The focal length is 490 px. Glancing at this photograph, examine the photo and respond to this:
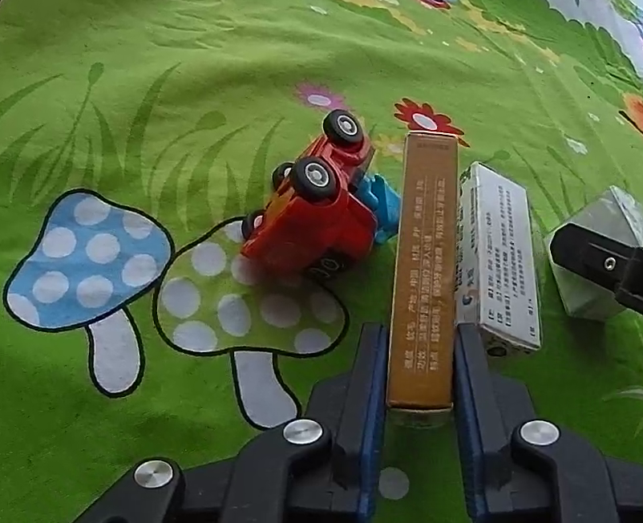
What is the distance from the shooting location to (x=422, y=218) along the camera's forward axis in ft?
0.418

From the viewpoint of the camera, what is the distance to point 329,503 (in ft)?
0.227

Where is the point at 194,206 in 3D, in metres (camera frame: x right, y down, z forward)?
(-0.042, -0.017, 0.158)

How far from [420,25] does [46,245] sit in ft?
0.908

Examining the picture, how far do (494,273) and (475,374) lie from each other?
2.25 inches

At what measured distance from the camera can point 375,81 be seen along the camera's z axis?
0.238 meters

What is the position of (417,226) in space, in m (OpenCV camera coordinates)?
(0.025, -0.009, 0.127)

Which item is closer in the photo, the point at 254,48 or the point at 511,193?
the point at 511,193

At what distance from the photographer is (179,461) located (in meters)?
0.113

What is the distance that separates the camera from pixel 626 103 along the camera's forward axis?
40.4 centimetres

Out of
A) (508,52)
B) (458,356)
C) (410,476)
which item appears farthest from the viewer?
(508,52)

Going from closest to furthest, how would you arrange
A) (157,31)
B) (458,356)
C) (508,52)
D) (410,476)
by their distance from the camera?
(458,356) → (410,476) → (157,31) → (508,52)

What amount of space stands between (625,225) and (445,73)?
6.14 inches

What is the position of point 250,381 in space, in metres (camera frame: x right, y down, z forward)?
(-0.020, 0.033, 0.133)

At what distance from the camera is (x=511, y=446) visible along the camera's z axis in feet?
0.243

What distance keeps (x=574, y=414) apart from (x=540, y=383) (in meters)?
0.020

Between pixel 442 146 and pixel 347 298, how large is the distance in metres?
0.058

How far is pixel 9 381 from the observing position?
10.4cm

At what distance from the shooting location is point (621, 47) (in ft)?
1.548

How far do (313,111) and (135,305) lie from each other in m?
0.118

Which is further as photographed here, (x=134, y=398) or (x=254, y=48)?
(x=254, y=48)

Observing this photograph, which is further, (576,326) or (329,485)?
(576,326)

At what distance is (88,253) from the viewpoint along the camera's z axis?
135mm
